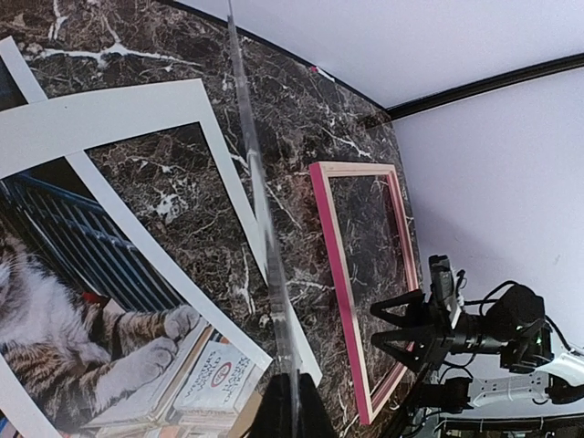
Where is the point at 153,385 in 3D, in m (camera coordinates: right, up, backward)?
(-0.106, -0.134, -0.215)

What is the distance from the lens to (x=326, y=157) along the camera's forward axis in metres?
0.491

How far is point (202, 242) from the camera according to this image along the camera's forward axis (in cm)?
28.7

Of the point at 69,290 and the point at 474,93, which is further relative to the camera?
the point at 474,93

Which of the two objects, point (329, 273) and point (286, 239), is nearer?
point (286, 239)

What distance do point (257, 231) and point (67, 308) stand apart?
0.699ft

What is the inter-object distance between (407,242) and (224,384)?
1.799ft

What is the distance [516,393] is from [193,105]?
0.770 meters

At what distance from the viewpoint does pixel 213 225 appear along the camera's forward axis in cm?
30.1

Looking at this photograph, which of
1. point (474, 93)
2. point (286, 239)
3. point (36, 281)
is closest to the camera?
point (36, 281)

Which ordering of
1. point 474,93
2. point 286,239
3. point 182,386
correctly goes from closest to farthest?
point 182,386
point 286,239
point 474,93

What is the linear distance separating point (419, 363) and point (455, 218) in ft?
1.902

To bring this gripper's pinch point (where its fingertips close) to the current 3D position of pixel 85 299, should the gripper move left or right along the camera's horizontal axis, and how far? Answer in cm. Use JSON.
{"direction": "left", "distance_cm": 14.6}

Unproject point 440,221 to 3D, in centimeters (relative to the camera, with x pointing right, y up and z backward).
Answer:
(44.8, -0.3, -82.4)

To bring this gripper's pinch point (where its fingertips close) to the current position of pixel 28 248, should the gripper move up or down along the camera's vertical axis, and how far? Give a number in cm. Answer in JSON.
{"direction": "up", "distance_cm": 3.5}

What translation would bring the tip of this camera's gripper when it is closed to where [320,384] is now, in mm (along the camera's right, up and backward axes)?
(47, -169, -291)

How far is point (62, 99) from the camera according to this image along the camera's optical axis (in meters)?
0.193

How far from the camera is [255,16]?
0.376 m

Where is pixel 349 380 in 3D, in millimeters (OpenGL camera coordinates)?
(101, -250, -437)

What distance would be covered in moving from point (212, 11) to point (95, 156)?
0.853ft

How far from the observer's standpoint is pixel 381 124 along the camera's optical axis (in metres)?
0.742

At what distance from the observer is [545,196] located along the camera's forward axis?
625 mm

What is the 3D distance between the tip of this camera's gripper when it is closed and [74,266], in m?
0.182

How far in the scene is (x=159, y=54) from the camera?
27.5 centimetres

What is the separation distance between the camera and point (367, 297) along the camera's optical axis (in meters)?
0.520

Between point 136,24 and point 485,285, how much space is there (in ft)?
3.119

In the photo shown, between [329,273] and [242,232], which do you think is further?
[329,273]
